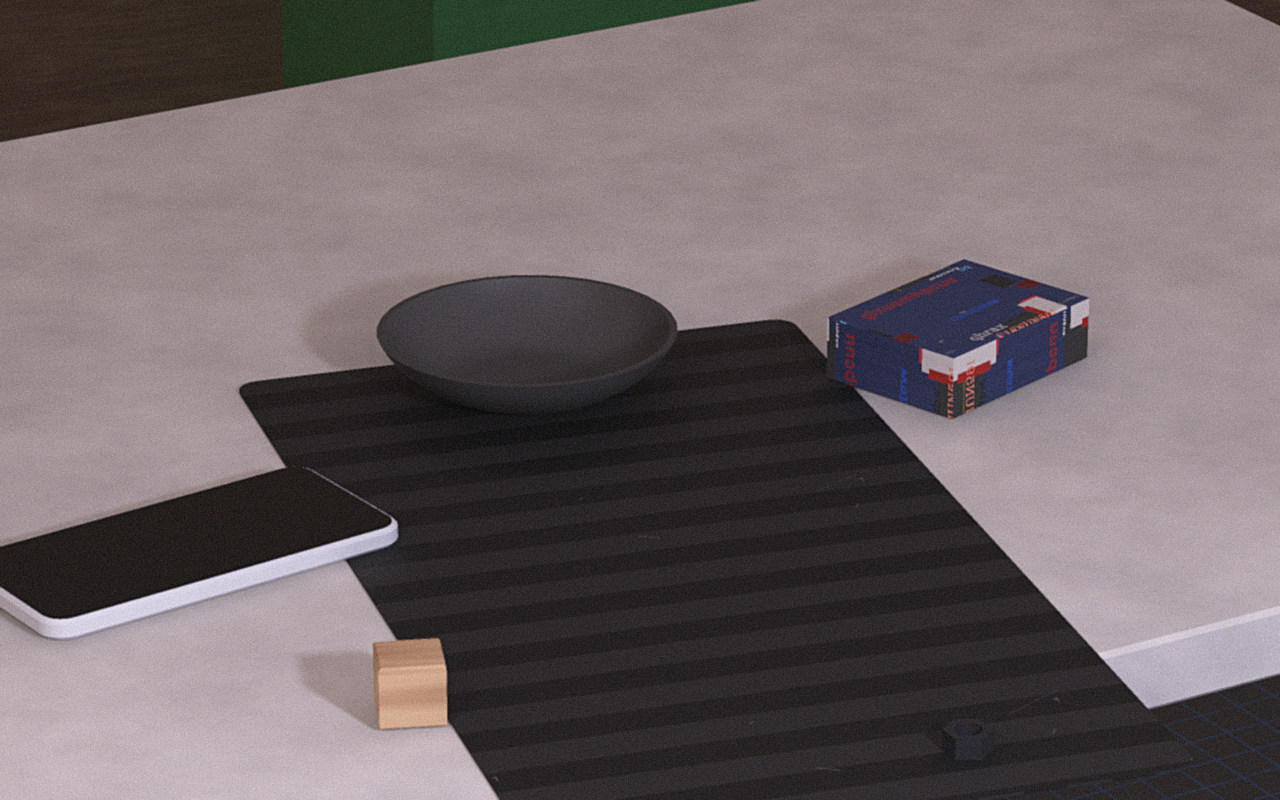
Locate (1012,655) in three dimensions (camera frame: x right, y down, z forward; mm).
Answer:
(137, 94, 2000)

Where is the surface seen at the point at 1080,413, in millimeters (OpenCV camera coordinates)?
(179, 5, 2215)

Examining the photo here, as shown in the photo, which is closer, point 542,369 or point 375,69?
point 542,369

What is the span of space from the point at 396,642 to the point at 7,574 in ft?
0.587

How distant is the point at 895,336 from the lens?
2216 mm

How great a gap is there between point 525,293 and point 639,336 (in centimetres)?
5.9

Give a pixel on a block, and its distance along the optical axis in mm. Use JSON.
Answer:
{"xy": [409, 683], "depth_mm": 1938}

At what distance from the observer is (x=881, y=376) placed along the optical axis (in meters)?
2.226

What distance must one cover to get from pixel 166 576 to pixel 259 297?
1.018 ft

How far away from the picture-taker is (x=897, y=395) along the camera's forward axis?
2.223 meters

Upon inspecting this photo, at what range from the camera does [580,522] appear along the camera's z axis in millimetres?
2113

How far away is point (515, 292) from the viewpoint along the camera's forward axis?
2.283 metres

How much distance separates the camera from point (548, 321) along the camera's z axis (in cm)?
227.7

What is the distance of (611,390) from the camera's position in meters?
2.193

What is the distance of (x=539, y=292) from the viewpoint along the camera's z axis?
228.3 centimetres

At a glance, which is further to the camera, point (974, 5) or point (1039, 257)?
point (974, 5)

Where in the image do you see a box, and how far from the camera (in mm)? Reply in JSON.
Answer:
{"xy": [957, 338], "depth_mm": 2214}

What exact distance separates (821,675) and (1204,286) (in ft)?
1.405

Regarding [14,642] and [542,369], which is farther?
[542,369]
